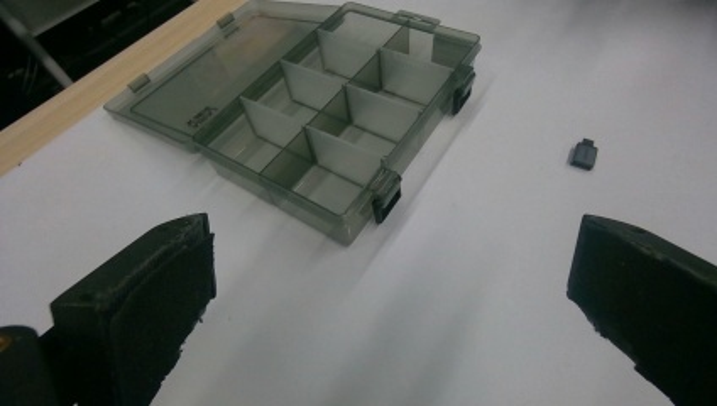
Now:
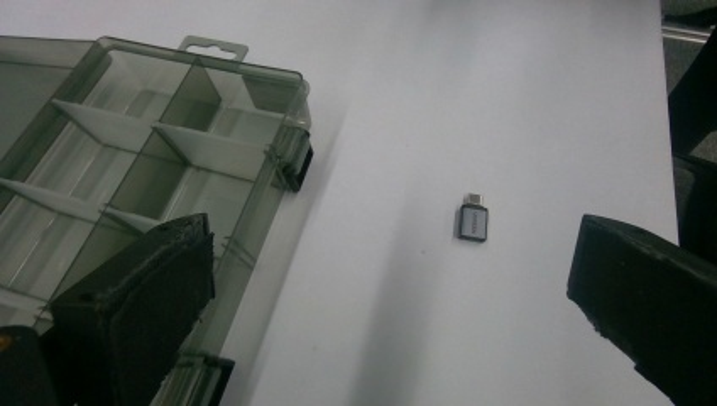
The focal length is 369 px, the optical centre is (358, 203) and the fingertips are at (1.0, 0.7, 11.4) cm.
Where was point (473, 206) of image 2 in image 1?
[586, 144]
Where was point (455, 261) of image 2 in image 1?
[565, 178]
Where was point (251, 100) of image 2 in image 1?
[430, 56]
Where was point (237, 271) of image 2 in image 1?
[407, 151]
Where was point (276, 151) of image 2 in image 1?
[455, 77]
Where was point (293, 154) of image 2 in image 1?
[463, 83]
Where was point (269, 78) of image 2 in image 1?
[454, 39]
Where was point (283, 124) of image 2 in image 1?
[460, 65]
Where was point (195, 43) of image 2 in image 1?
[405, 14]
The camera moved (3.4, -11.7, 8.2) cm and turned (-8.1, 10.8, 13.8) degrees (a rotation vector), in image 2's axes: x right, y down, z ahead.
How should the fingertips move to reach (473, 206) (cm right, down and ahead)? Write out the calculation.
In image 1: (586, 144)
Lens distortion: small
Without the rotation = (586, 144) rotated by (8.1, -10.8, -13.8) degrees = (482, 54)
Disparity in y = 54 − 206 = -152 px
Pixels from centre = 54 − 203 = -149 px
Depth = (focal length × move down − pixels from centre × move ahead) / disparity = (369 × (-11.7) − (-149) × 8.2) / (-152) = (-4317.3 − (-1221.8)) / (-152) = -3095.5 / (-152) = 20.4 cm
Right of the camera = (x − centre x) × depth / focal length = (473 − 358) × 20.4 / 369 = 6.4 cm
Down from the camera = (y − centre y) × depth / focal length = (206 − 203) × 20.4 / 369 = 0.2 cm
Offset = (right, down, depth) − fingertips = (6.4, 0.2, 20.4) − (1.0, 0.7, 11.4) = (5.4, -0.5, 9.0) cm
Between the fingers? no
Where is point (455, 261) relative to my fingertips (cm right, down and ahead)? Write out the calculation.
In image 1: (565, 178)
Lens distortion: small
Without the rotation = (565, 178) rotated by (8.1, -10.8, -13.8) degrees = (469, 91)
Disparity in y = 91 − 261 = -170 px
Pixels from centre = 91 − 203 = -112 px
Depth = (focal length × move down − pixels from centre × move ahead) / disparity = (369 × (-11.7) − (-112) × 8.2) / (-170) = (-4317.3 − (-918.4)) / (-170) = -3398.9 / (-170) = 20.0 cm
Right of the camera = (x − centre x) × depth / focal length = (455 − 358) × 20.0 / 369 = 5.3 cm
Down from the camera = (y − centre y) × depth / focal length = (261 − 203) × 20.0 / 369 = 3.1 cm
Offset = (right, down, depth) − fingertips = (5.3, 3.1, 20.0) − (1.0, 0.7, 11.4) = (4.3, 2.4, 8.6) cm
Between the fingers? no
